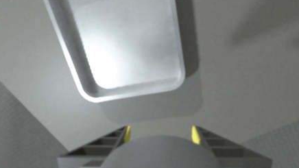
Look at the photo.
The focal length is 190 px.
tool tip to the tray seen at (116, 16), distance please
a) 34.8 cm
b) 3.4 cm
c) 16.0 cm
d) 7.4 cm
c
